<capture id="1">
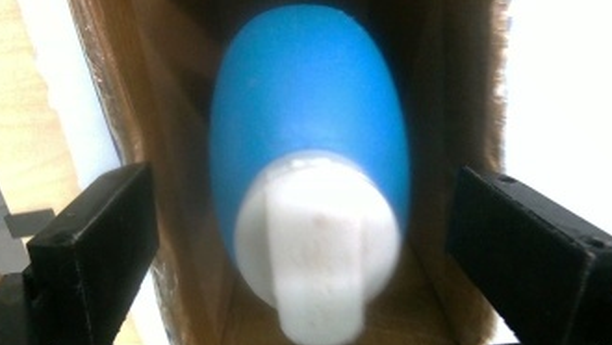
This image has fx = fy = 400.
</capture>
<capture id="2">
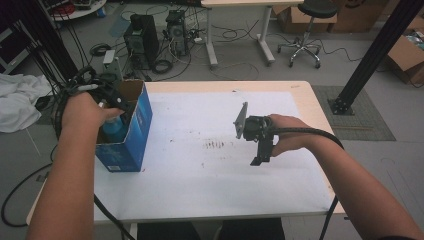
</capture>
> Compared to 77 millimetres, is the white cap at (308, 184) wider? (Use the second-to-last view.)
no
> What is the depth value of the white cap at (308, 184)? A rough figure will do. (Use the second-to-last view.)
72 millimetres
